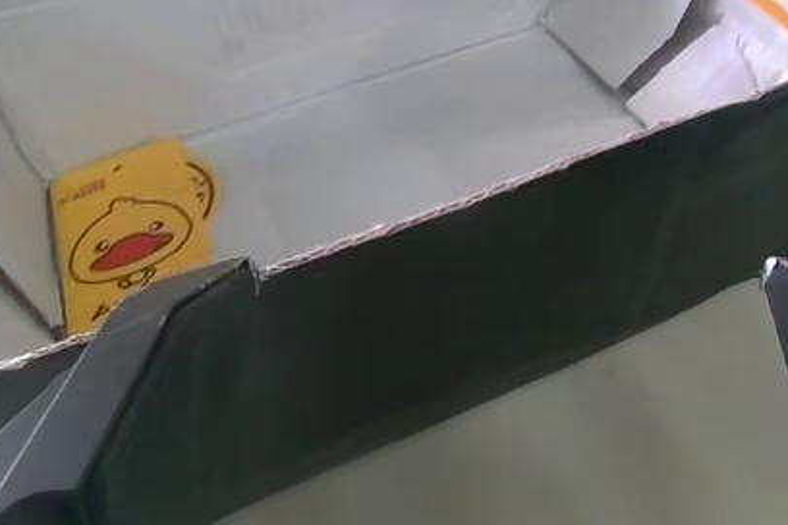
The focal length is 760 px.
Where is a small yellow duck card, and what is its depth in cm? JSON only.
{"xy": [132, 228], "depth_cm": 21.9}
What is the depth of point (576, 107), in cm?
25.0
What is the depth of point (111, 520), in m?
0.062
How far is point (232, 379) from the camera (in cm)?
9.2
